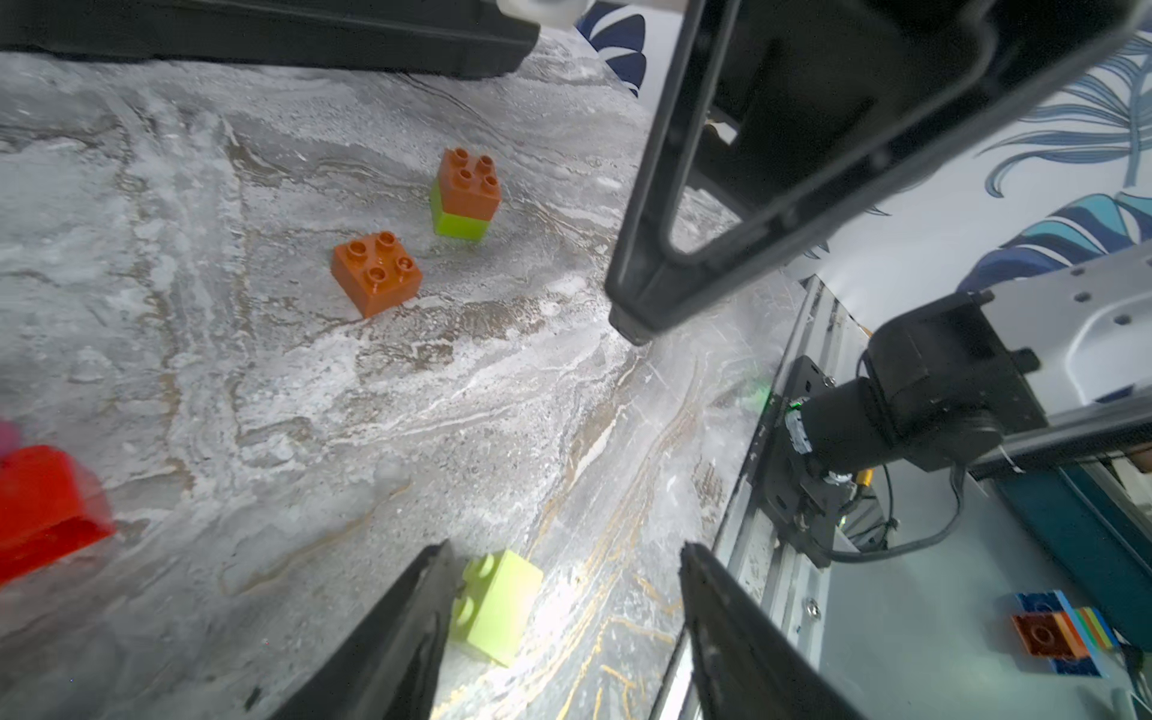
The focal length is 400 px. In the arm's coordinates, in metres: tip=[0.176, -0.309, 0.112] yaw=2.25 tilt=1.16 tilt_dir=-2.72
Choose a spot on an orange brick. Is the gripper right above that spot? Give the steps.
Orange brick: pixel (378, 273)
Where the gripper would land: (464, 598)
Gap right in the picture: about -0.063 m
Gap up in the picture: about 0.128 m
Picture right, in the arm's axes = (cos(yaw), sin(yaw)) = (cos(2.25), sin(2.25)) = (-0.628, 0.778)
Picture up, in the arm's axes = (-sin(yaw), cos(yaw)) = (-0.778, -0.628)
Move = gap right * picture right + gap up * picture up = -0.063 * (-0.628, 0.778) + 0.128 * (-0.778, -0.628) = (-0.060, -0.129) m
Goal = tip + move = (0.176, -0.309) + (-0.060, -0.129) = (0.116, -0.438) m
Length of the move = sqrt((-0.060)^2 + (-0.129)^2) = 0.142 m
Lined up (within 0.02 m)? 0.142 >= 0.02, so no
